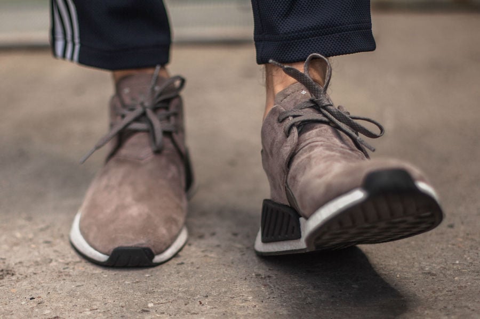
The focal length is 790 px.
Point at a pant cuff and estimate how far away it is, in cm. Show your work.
Location: (313, 46)
Edge pixels: (257, 51), (374, 40)
Size in the image = sqrt((374 - 257)^2 + (51 - 40)^2) = 118 px
True size ≈ 12.1 cm
Distance = focal length * true size / size in the image = 790 * 12.1 / 118 = 81.0 cm
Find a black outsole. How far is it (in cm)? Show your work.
Location: (367, 215)
Edge pixels: (262, 236), (436, 201)
Size in the image = sqrt((436 - 262)^2 + (236 - 201)^2) = 177 px
True size ≈ 15.2 cm
Distance = focal length * true size / size in the image = 790 * 15.2 / 177 = 67.8 cm
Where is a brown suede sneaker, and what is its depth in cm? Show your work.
Location: (333, 177)
Edge pixels: (269, 113), (396, 239)
Size in the image = sqrt((396 - 269)^2 + (239 - 113)^2) = 179 px
True size ≈ 16.7 cm
Distance = focal length * true size / size in the image = 790 * 16.7 / 179 = 73.7 cm
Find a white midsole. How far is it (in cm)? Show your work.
Location: (323, 218)
Edge pixels: (256, 248), (422, 181)
Size in the image = sqrt((422 - 256)^2 + (248 - 181)^2) = 179 px
True size ≈ 15.7 cm
Distance = focal length * true size / size in the image = 790 * 15.7 / 179 = 69.3 cm
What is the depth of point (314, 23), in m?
0.80
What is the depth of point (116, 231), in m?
0.84
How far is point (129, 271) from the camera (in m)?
0.83
